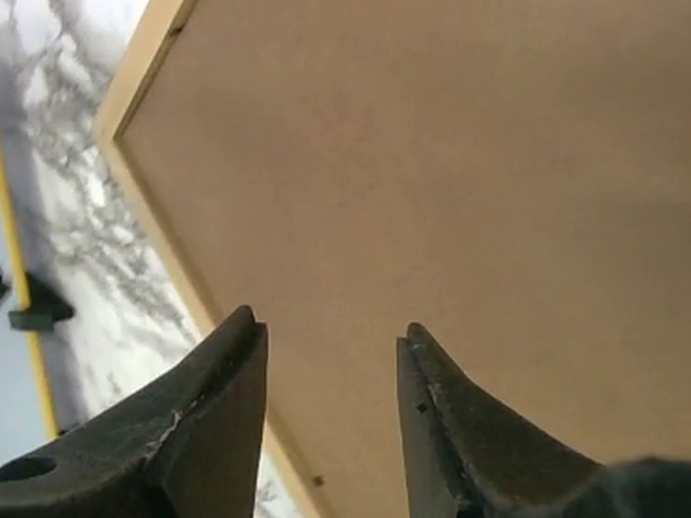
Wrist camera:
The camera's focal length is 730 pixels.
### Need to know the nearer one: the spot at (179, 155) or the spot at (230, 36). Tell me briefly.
That's the spot at (230, 36).

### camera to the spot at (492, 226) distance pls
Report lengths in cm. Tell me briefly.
Somewhere near 22.0 centimetres.

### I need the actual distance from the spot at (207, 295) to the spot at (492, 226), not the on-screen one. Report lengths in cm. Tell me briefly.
~17.4 centimetres

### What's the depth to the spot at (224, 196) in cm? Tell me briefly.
I'd estimate 32.1 centimetres.

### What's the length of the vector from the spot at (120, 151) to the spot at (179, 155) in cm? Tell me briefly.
My estimate is 4.4 centimetres.

